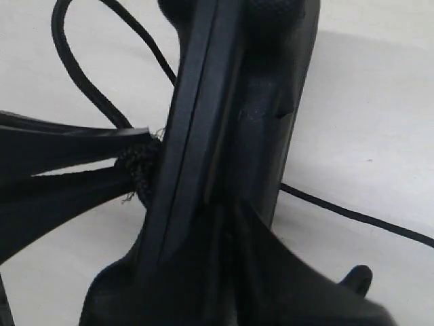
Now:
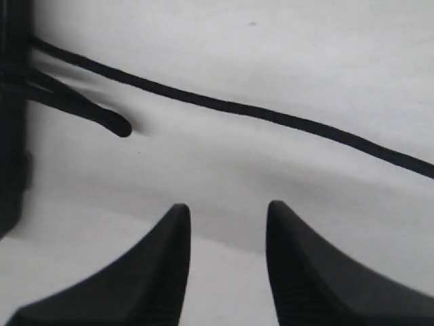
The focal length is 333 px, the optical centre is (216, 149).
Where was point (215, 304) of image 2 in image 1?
out of view
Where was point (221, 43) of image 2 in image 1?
[351, 166]
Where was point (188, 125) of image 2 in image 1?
[324, 218]
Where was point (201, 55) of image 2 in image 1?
[336, 172]
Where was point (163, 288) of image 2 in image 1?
on the gripper
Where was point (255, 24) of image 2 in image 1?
[376, 156]
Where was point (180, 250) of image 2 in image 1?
on the gripper
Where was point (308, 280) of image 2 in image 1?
on the gripper
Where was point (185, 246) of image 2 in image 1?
on the gripper
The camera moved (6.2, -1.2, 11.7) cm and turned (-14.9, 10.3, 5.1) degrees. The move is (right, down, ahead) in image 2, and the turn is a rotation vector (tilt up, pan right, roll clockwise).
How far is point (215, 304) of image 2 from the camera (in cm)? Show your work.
Match in image 1: out of view, so can't triangulate
Depth ≈ 23.4 cm
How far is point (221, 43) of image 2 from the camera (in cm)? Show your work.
Match in image 1: (351, 166)
Lens distortion: small
Corrected for the turn = (351, 166) rotated by (14.9, -10.3, -5.1) degrees = (285, 70)
Disparity in x = 285 - 221 = 64 px
Pixels from centre = 285 - 216 = 69 px
Depth = (focal length · move right - pixels from centre · move ahead) / disparity = (333 · 6.2 - 69 · 11.7) / 64 = (2064.6 - 807.3) / 64 = 1257.3 / 64 = 19.6 cm
